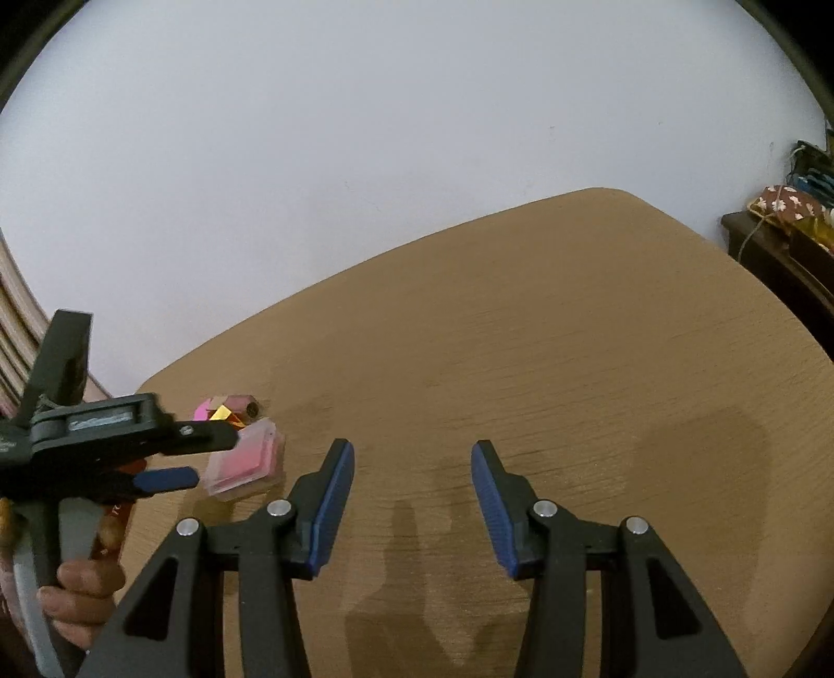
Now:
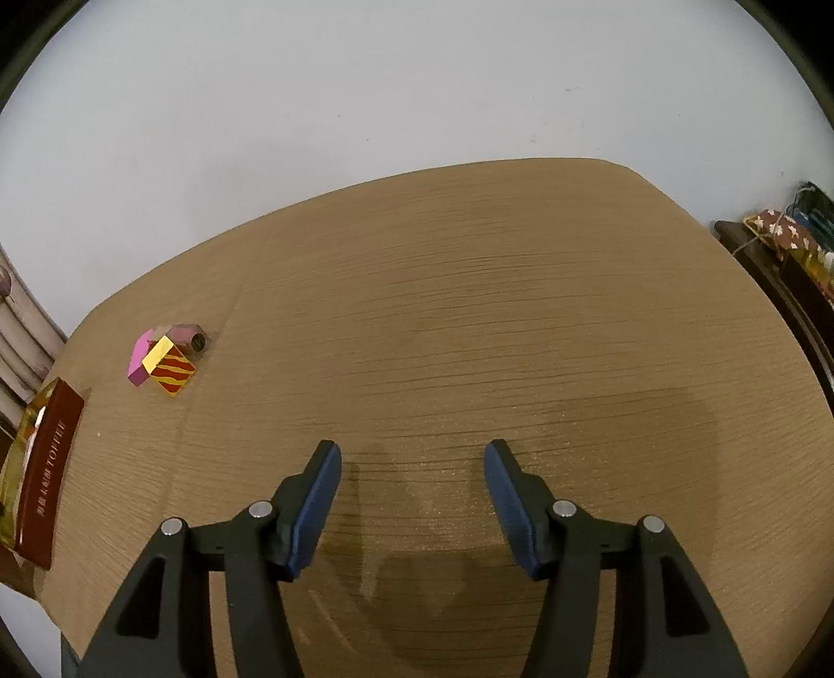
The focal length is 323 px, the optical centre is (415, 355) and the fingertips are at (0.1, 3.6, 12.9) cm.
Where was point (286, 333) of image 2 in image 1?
[326, 397]
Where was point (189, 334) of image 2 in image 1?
[243, 403]
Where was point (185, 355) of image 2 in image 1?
[243, 421]
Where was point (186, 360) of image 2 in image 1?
[243, 426]
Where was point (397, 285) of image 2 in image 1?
[415, 345]
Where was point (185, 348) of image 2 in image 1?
[241, 415]
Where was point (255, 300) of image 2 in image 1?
[298, 371]
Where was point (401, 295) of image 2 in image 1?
[419, 354]
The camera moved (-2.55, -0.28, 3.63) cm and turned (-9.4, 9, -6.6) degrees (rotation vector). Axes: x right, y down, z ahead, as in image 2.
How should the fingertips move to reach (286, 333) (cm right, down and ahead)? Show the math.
In image 1: (326, 397)
Lens distortion: too large to triangulate
Depth by eye ≈ 21.0 cm
Right of the camera ≈ -8.9 cm
Down from the camera ≈ -1.5 cm
Offset = (right, down, depth) - fingertips = (-8.9, -1.5, 21.0) - (0.1, 3.6, 12.9) = (-9.0, -5.1, 8.1) cm
Between the fingers? no
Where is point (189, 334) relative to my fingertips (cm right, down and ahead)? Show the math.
In image 1: (243, 403)
Lens distortion: too large to triangulate
Depth by eye ≈ 20.8 cm
Right of the camera ≈ -17.8 cm
Down from the camera ≈ -1.7 cm
Offset = (right, down, depth) - fingertips = (-17.8, -1.7, 20.8) - (0.1, 3.6, 12.9) = (-17.9, -5.3, 7.9) cm
Between the fingers? no
